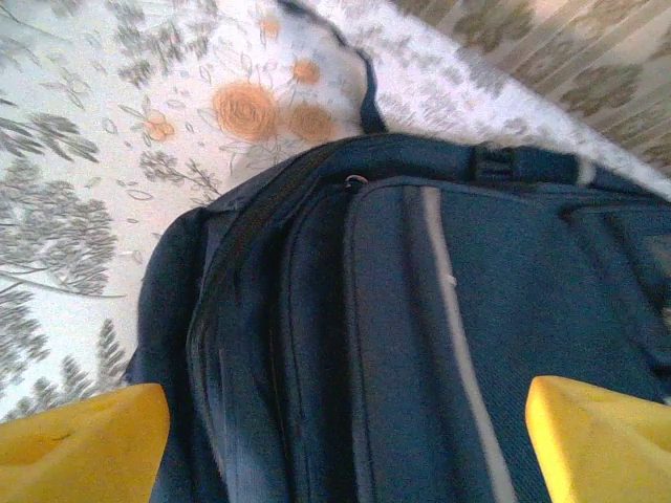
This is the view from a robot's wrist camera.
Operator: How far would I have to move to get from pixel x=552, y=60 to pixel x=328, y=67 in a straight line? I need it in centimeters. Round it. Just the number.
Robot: 24
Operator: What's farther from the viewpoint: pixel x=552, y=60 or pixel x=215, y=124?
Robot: pixel x=552, y=60
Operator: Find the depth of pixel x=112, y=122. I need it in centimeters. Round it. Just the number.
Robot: 21
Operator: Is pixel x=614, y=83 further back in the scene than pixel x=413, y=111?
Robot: yes
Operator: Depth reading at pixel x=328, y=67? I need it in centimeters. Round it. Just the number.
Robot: 28
